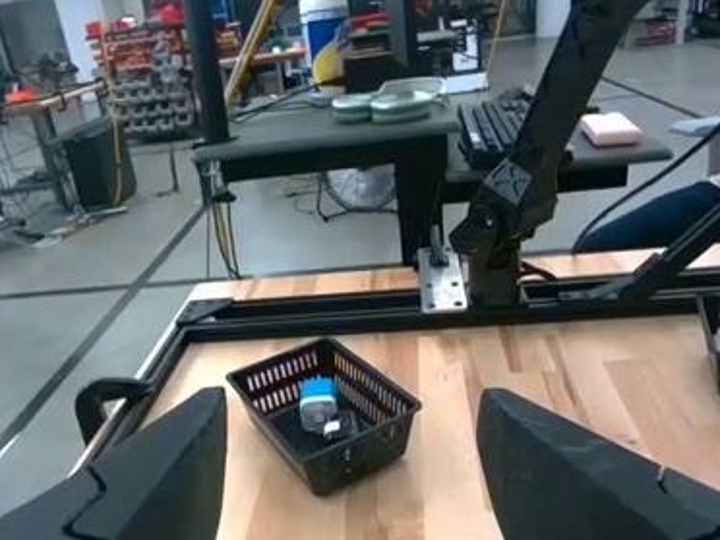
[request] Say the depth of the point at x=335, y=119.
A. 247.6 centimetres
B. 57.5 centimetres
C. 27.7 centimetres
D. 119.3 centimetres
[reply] D
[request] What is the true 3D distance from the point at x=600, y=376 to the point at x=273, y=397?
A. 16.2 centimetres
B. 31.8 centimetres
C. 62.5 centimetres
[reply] B
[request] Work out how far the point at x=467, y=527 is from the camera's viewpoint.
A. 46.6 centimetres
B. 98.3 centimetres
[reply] A
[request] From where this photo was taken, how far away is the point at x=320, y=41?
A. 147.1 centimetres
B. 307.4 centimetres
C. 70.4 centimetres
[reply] A
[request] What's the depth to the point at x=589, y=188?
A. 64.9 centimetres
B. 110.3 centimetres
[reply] B
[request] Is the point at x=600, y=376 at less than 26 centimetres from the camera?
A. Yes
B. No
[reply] B
